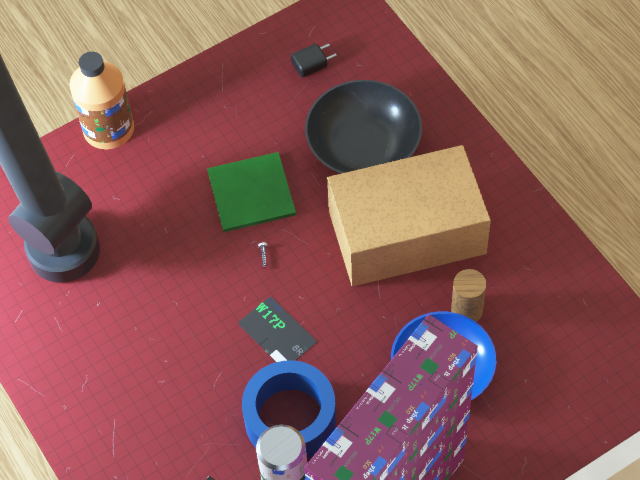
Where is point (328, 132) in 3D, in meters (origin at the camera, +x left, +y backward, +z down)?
(-0.011, -2.023, -0.139)

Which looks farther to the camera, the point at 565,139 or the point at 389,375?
the point at 565,139

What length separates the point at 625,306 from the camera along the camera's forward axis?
6.215 feet

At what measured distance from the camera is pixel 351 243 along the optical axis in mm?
1855

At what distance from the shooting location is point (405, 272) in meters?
1.923

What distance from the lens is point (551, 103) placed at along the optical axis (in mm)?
2784

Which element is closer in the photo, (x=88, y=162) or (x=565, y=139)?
(x=88, y=162)

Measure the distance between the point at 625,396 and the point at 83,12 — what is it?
148.2 centimetres

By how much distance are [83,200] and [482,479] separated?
1.881ft

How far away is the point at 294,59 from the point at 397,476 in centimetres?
70.6

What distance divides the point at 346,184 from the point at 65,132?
1.324 ft

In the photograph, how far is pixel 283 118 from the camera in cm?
204.8

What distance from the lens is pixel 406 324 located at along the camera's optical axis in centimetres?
186.2

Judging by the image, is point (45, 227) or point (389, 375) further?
point (45, 227)

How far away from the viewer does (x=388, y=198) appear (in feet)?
6.182

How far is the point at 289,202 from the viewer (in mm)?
1975

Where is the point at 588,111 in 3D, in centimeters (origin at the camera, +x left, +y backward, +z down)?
(-47.7, -277.3, -22.8)
